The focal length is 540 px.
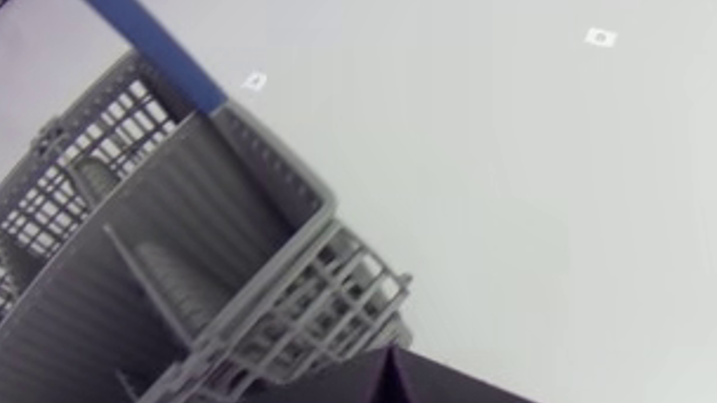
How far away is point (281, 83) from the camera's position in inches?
14.27

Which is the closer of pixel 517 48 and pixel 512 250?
pixel 512 250

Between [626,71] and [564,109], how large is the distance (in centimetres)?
4.9

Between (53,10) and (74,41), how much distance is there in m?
0.158

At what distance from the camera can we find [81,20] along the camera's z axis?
55.7 cm

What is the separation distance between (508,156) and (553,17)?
118 mm

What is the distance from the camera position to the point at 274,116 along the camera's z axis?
13.61 inches

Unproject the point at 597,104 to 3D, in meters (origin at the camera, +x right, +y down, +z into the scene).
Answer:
(0.132, -0.055, 0.274)

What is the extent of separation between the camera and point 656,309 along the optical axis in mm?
208

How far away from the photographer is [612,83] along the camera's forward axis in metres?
0.279

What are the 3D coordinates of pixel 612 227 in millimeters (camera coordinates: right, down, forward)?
(120, 12, 236)

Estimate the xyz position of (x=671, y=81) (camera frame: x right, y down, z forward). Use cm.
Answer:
(17.9, -7.1, 26.7)

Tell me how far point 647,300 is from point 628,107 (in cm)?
11.4

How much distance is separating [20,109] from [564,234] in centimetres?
54.3

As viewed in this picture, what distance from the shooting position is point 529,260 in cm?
24.2

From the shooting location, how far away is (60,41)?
21.62 inches

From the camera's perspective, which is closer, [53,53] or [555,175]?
[555,175]

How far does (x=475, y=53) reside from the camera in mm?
323

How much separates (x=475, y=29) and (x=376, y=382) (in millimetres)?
299

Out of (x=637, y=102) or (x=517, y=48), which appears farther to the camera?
(x=517, y=48)

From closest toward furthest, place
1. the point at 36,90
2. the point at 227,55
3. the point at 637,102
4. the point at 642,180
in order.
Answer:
the point at 642,180, the point at 637,102, the point at 227,55, the point at 36,90

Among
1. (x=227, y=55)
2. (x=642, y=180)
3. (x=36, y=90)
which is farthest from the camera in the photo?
(x=36, y=90)

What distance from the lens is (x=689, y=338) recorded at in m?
0.196
